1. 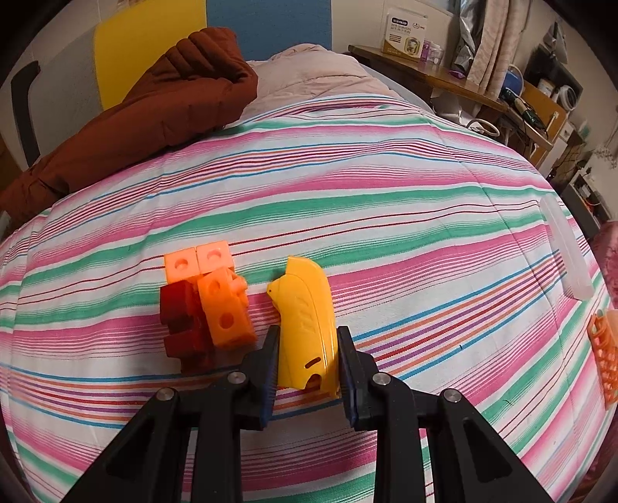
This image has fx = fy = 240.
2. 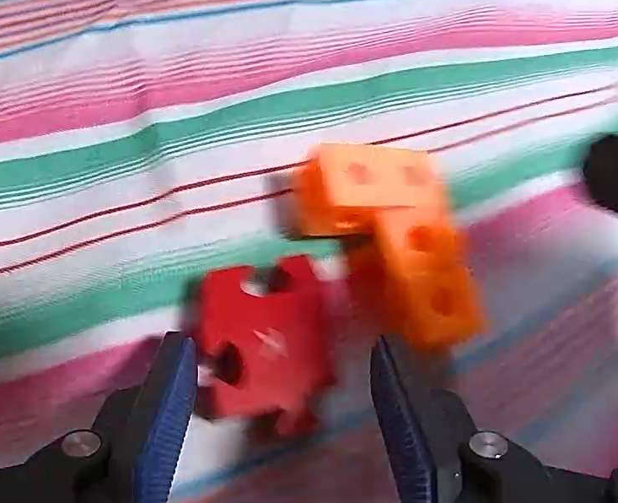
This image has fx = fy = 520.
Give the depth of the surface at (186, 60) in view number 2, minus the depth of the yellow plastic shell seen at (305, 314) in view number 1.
5.6 centimetres

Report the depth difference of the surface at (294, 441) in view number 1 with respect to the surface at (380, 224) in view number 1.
-6.7 centimetres

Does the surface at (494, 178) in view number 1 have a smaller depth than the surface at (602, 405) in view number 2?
No

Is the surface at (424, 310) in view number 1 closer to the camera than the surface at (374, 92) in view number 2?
Yes

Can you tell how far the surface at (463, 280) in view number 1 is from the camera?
14.5 centimetres

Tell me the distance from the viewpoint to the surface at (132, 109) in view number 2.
15.2 centimetres

